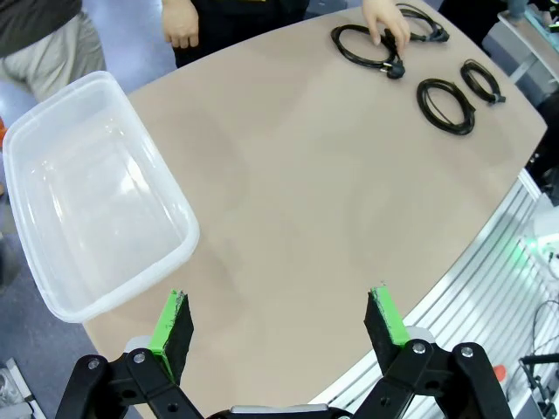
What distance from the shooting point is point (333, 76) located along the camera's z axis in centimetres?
59.6

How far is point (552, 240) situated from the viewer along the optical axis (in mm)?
640

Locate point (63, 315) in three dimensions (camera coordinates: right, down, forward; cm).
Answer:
(-23.8, 11.1, 28.0)

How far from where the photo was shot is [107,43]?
5.509 ft

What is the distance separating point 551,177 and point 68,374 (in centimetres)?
312.6

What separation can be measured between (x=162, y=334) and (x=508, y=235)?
88.9 cm

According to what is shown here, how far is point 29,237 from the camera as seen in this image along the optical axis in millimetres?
308

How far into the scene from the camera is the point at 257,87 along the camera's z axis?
0.56 metres

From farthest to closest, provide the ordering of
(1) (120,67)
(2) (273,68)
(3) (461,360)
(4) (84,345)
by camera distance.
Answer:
(1) (120,67)
(4) (84,345)
(2) (273,68)
(3) (461,360)

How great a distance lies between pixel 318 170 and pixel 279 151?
7.2 centimetres

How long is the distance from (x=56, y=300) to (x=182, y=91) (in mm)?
417

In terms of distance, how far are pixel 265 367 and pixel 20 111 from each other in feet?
6.95

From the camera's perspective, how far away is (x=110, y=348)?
376 millimetres

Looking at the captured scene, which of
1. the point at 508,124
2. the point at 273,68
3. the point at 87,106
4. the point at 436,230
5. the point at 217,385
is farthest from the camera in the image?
the point at 508,124

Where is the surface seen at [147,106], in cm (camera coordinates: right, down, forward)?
(-23.9, -19.5, 51.8)

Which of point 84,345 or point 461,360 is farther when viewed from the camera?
point 84,345

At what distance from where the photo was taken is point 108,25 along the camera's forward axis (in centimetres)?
173.5

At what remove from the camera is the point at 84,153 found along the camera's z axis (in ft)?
1.54

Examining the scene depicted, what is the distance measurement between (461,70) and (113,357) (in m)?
0.97

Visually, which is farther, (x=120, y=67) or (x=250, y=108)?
(x=120, y=67)

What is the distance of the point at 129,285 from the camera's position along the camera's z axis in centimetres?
30.4

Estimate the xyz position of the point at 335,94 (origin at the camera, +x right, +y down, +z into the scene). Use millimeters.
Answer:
(110, -233, 579)
